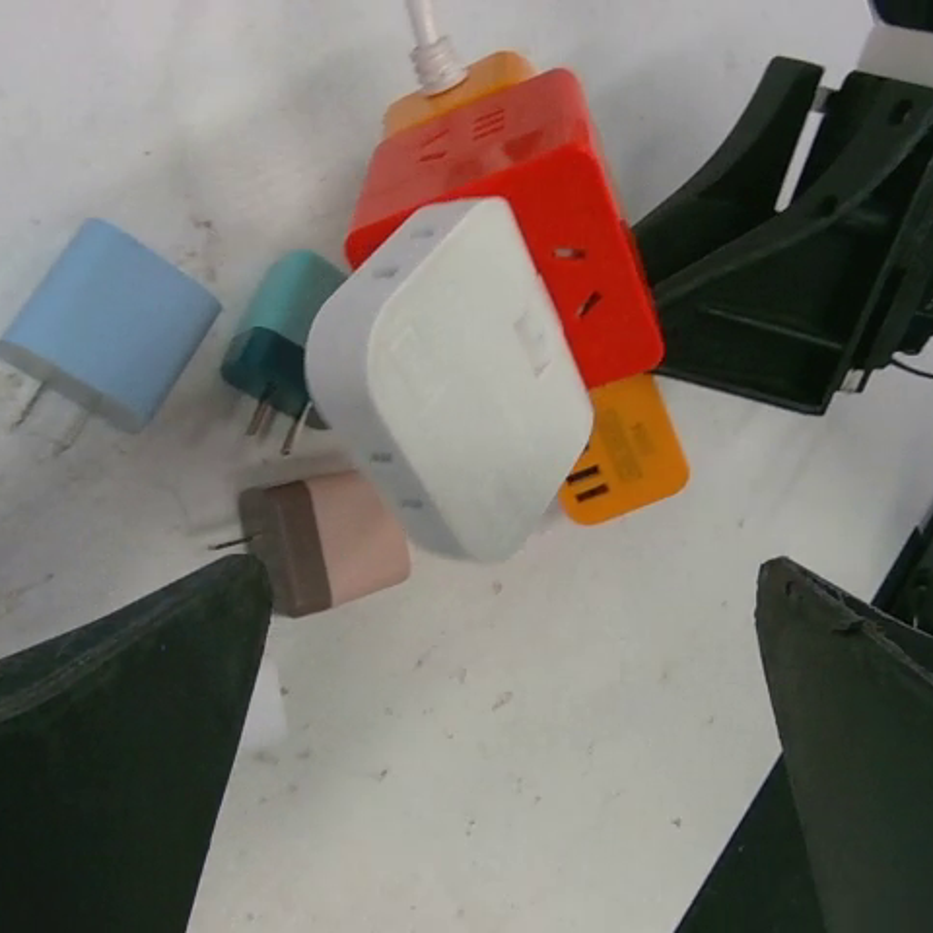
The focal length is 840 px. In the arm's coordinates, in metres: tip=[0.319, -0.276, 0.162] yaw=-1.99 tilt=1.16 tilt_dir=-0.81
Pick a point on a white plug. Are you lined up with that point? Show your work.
White plug: pixel (448, 389)
Spot straight below the gripper: (210, 573)
Offset right in the picture: about -0.003 m
Offset up in the picture: about 0.035 m
Picture right, in the arm's axes = (cos(yaw), sin(yaw)) = (cos(-1.99), sin(-1.99)) = (-0.407, -0.913)
Picture up, in the arm's axes = (-sin(yaw), cos(yaw)) = (0.913, -0.407)
Move = offset right * picture right + offset up * picture up = -0.003 * (-0.407, -0.913) + 0.035 * (0.913, -0.407) = (0.033, -0.012) m
Goal = tip + move = (0.319, -0.276) + (0.033, -0.012) = (0.352, -0.288) m
Length of the move = sqrt(0.033^2 + (-0.012)^2) = 0.035 m
Lined up (within 0.02 m)? 0.035 >= 0.02, so no
